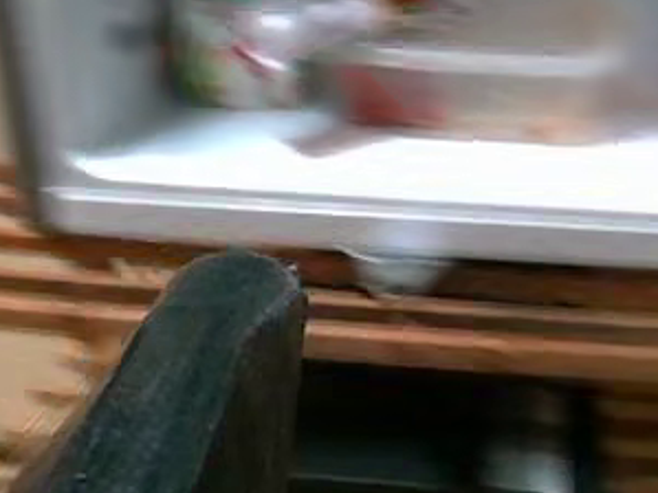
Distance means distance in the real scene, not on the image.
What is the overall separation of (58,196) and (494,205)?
0.787 ft

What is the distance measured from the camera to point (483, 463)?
0.574m

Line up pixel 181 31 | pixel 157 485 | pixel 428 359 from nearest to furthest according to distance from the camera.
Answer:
pixel 157 485, pixel 428 359, pixel 181 31

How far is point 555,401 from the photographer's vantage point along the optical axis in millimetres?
619

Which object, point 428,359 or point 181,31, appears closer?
point 428,359

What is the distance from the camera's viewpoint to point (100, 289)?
490 millimetres

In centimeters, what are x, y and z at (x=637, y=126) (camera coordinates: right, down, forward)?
(20.3, -7.9, 55.8)

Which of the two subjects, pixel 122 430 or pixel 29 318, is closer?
pixel 122 430

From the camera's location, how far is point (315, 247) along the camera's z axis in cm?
49.4

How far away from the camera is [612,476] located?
23.56 inches

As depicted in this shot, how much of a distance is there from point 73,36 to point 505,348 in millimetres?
280

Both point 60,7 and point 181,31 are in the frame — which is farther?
point 181,31

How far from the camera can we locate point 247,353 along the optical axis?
7.7 cm

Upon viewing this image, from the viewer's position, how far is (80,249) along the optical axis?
529 mm

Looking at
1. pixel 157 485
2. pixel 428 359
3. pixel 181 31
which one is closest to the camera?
pixel 157 485

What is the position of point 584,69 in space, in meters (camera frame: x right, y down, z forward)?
(0.151, -0.105, 0.505)

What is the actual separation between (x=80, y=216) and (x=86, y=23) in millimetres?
106

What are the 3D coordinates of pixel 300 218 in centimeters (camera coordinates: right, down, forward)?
(-1.4, -1.5, 49.1)

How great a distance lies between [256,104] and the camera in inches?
23.22

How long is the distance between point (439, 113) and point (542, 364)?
7.06 inches

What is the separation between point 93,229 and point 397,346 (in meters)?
0.191

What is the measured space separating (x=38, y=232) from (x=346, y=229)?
0.176 metres

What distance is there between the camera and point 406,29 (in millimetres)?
525
